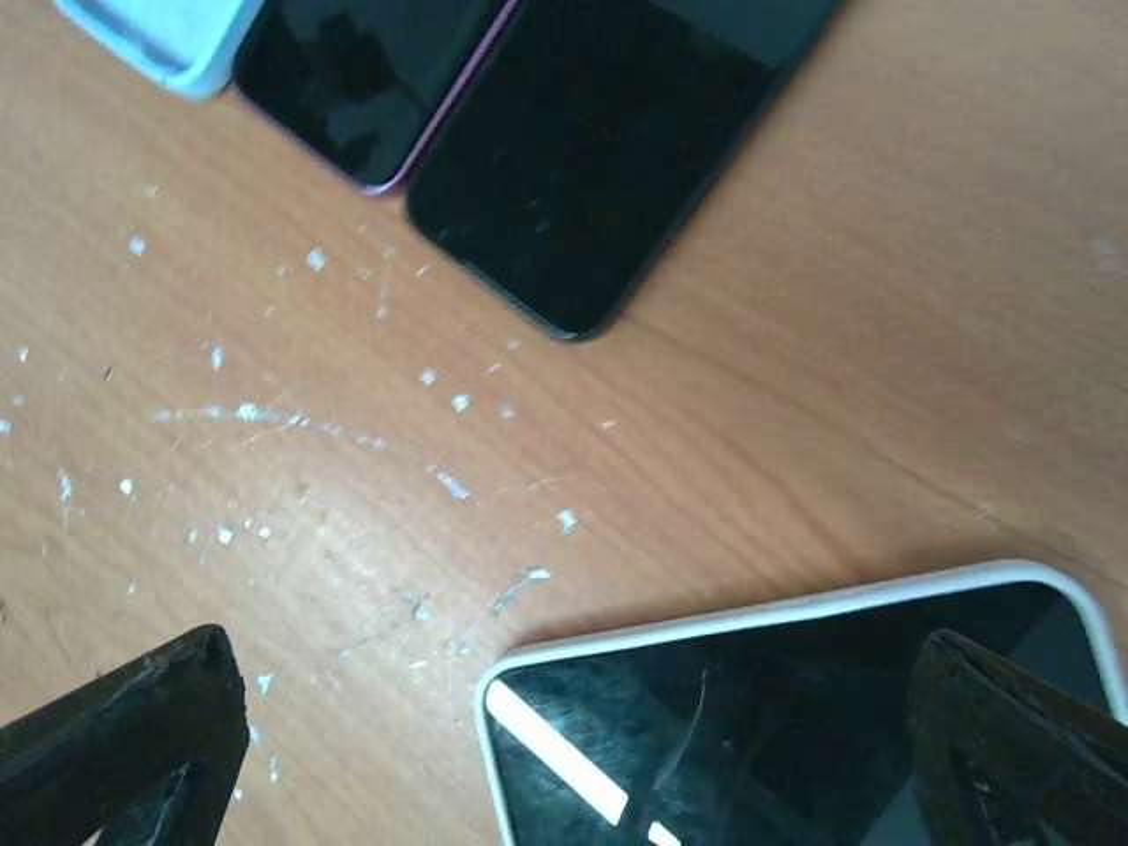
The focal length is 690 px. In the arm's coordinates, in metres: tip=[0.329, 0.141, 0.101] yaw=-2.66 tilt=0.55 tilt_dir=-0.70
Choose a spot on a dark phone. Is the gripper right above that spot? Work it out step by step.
Dark phone: pixel (605, 113)
Spot straight below the gripper: (653, 547)
Offset right in the picture ~ -0.010 m
Offset up in the picture ~ 0.115 m
Picture right, in the arm's axes = (cos(yaw), sin(yaw)) = (cos(-2.66), sin(-2.66)) = (-0.886, -0.463)
Picture up, in the arm's axes = (-sin(yaw), cos(yaw)) = (0.463, -0.886)
Move = offset right * picture right + offset up * picture up = -0.010 * (-0.886, -0.463) + 0.115 * (0.463, -0.886) = (0.062, -0.097) m
Target = tip + move = (0.329, 0.141) + (0.062, -0.097) = (0.391, 0.044) m
Distance to move = sqrt(0.062**2 + (-0.097)**2) = 0.115 m
Lined up (within 0.02 m)? 0.115 >= 0.02, so no
